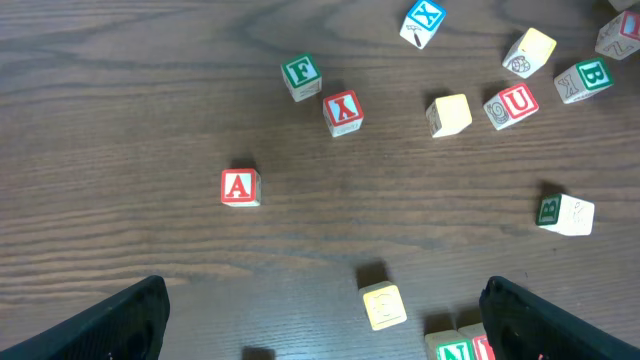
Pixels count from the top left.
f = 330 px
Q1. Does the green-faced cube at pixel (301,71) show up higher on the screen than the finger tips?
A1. yes

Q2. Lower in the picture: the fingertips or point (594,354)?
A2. point (594,354)

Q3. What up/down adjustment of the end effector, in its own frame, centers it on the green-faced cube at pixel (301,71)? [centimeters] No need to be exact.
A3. up by 3 cm

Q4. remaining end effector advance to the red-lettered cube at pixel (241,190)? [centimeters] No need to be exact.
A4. 18 cm

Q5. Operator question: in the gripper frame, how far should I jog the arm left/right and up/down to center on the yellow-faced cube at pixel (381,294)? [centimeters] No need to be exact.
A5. right by 5 cm and down by 13 cm

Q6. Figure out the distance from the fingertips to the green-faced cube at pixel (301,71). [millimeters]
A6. 252 mm

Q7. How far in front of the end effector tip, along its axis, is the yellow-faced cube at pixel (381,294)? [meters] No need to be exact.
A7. 0.13 m

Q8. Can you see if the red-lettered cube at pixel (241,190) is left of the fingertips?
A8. yes

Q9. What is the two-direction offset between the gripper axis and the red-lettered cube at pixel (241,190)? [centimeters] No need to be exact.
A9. left by 7 cm and down by 6 cm

